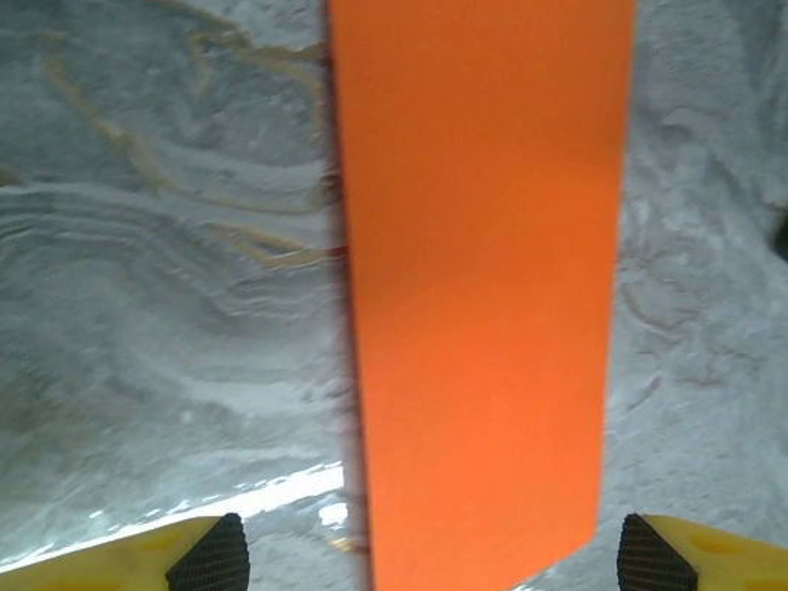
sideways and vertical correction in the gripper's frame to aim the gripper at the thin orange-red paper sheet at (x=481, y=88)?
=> Right by 1.2 centimetres and up by 6.4 centimetres.
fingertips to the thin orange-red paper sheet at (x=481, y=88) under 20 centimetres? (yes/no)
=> Yes.
